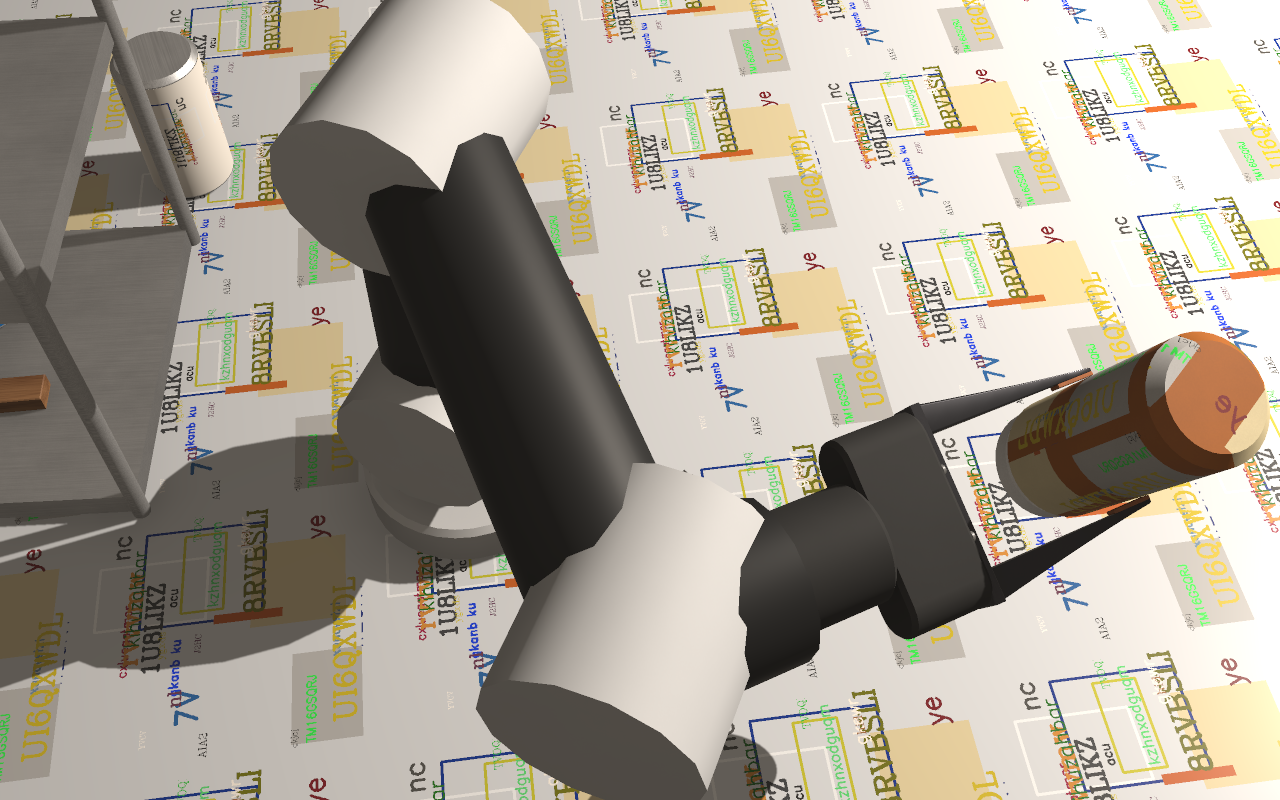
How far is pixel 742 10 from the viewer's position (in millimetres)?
1313

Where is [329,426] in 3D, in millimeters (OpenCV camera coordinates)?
(-222, 19, 1038)

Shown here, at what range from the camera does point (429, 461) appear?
89.4cm

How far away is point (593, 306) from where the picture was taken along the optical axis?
3.617ft

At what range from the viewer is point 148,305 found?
3.565 ft

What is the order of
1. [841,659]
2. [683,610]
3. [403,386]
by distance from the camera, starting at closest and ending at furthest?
1. [683,610]
2. [403,386]
3. [841,659]

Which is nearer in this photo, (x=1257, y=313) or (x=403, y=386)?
(x=403, y=386)

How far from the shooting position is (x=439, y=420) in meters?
0.855

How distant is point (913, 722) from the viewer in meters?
0.893

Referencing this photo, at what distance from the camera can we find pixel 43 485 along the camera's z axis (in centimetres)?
99.0

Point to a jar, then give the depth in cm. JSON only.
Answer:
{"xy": [1136, 428], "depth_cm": 66.8}

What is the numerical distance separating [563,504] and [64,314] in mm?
614

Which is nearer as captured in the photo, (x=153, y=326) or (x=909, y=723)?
(x=909, y=723)

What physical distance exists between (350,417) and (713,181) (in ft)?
1.383

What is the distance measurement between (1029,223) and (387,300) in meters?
0.568

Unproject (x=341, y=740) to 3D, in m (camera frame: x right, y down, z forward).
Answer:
(-0.184, 0.209, 0.893)

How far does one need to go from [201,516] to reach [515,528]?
0.433 meters

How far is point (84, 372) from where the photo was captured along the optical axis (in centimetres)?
104.9
